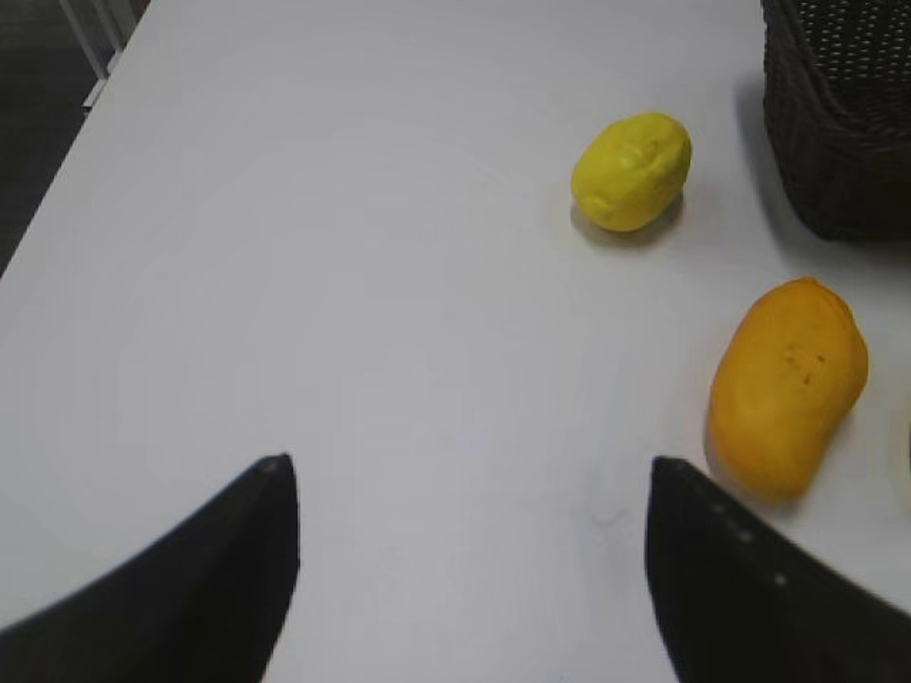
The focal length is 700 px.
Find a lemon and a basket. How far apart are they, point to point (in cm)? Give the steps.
Lemon: at (634, 171), depth ≈ 40.9 cm
Basket: at (840, 128), depth ≈ 36.9 cm
Gap across the image ≈ 9.8 cm
Depth gap = 40.9 - 36.9 = 4.0 cm
Total distance = √(gap across the image² + depth gap²) = √(9.8² + 4.0²) = 10.6 cm
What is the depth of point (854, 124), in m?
0.37
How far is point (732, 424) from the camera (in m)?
0.33
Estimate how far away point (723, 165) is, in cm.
49.8
